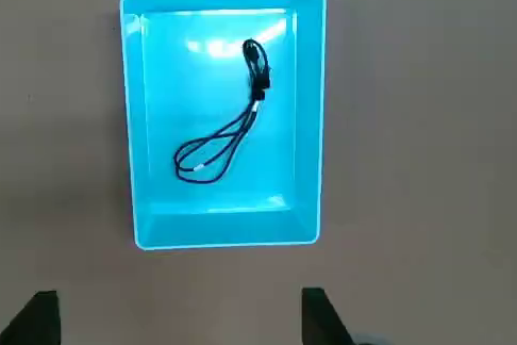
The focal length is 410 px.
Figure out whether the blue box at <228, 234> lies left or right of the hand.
right
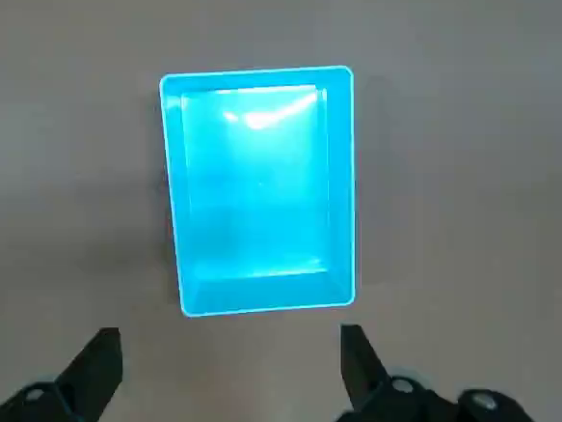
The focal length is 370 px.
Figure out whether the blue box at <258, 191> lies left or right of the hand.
right
